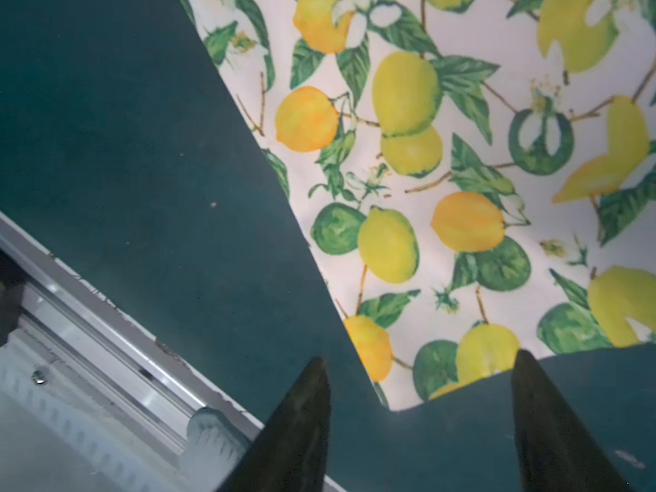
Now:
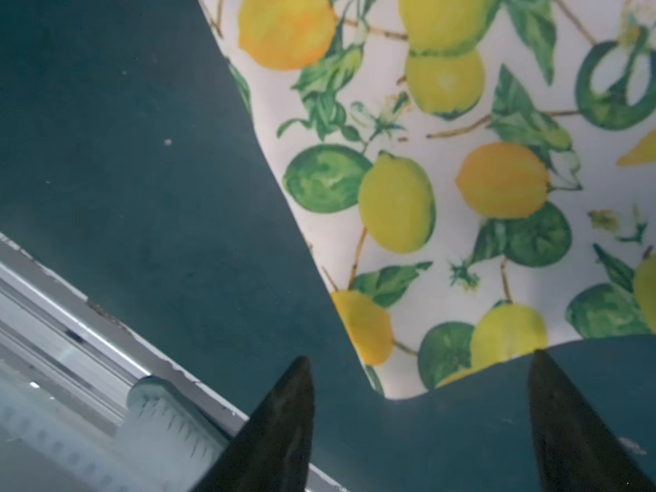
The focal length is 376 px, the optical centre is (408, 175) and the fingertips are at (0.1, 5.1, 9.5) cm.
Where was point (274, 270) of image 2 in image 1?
[299, 303]
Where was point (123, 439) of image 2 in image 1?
[183, 467]
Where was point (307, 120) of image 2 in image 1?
[327, 184]
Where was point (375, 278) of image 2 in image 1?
[376, 303]
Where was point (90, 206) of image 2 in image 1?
[159, 260]
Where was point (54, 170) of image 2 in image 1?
[133, 232]
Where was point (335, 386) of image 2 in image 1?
[355, 409]
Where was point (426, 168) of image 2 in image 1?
[407, 216]
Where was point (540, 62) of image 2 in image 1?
[480, 129]
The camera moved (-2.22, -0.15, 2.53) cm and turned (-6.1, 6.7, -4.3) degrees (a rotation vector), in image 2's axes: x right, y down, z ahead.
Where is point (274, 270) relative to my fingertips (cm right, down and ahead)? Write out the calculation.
Match in image 1: (299, 303)
Lens distortion: small
Without the rotation = (299, 303) rotated by (6.1, -6.7, 4.3) degrees = (245, 254)
Parallax in x = 245 - 274 = -29 px
Pixels from centre = 245 - 408 = -163 px
Depth = (focal length · move right - pixels from centre · move ahead) / parallax = (376 · (-2.22) - (-163) · 2.53) / (-29) = (-834.72 - (-412.39)) / (-29) = -422.33 / (-29) = 14.6 cm
Right of the camera ≈ -5.2 cm
Down from the camera ≈ 3.4 cm
Offset = (right, down, depth) - fingertips = (-5.2, 3.4, 14.6) - (0.1, 5.1, 9.5) = (-5.3, -1.7, 5.1) cm
Is that point where the fingertips would close? no
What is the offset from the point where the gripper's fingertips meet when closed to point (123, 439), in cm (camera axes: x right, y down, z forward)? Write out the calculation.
Match in image 1: (183, 467)
Lens distortion: small, but non-square pixels can throw off triangulation
Depth ≈ 18.5 cm
Right of the camera ≈ -14.1 cm
Down from the camera ≈ 12.2 cm
Offset = (right, down, depth) - fingertips = (-14.1, 12.2, 18.5) - (0.1, 5.1, 9.5) = (-14.2, 7.1, 9.0) cm
Is that point where the fingertips would close? no
